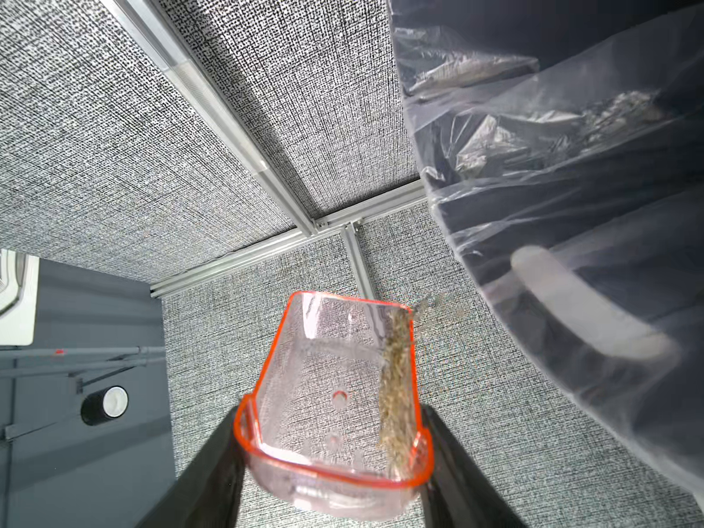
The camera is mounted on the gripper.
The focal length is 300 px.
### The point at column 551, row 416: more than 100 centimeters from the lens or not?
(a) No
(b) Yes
(a) No

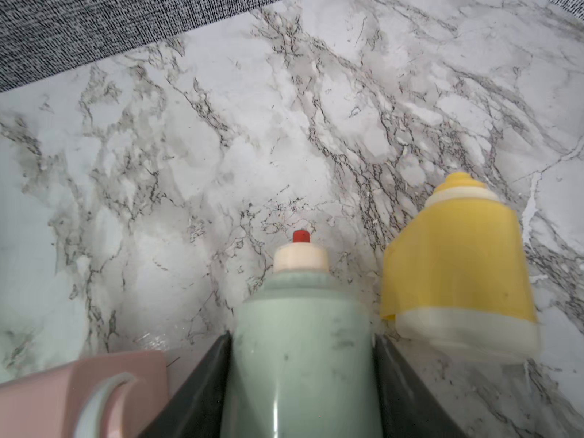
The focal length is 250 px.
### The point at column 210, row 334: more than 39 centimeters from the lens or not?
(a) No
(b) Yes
(a) No

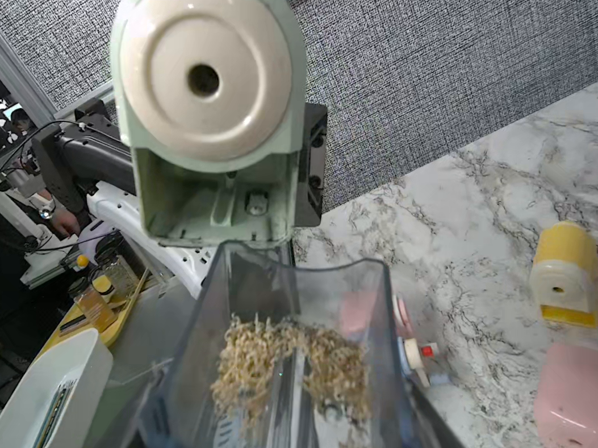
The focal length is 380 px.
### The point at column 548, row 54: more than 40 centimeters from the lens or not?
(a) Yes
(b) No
(a) Yes

